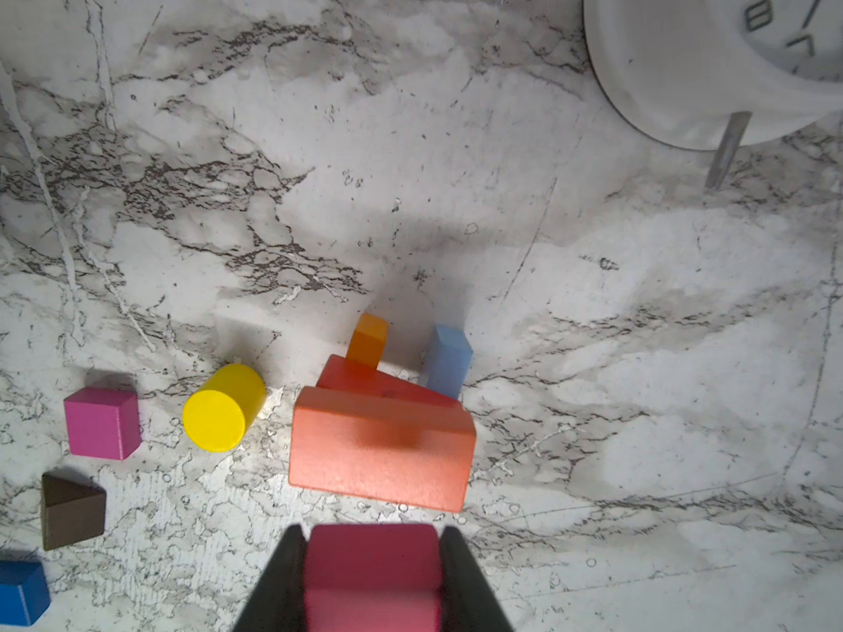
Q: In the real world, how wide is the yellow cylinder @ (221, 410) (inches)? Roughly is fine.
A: Approximately 1 inch
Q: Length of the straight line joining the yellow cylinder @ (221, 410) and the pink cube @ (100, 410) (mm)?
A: Approximately 73 millimetres
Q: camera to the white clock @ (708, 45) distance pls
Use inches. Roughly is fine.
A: Approximately 5 inches
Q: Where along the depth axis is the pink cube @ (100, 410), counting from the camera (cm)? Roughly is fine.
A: Approximately 20 centimetres
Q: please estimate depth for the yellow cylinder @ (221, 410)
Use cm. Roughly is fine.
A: Approximately 18 centimetres
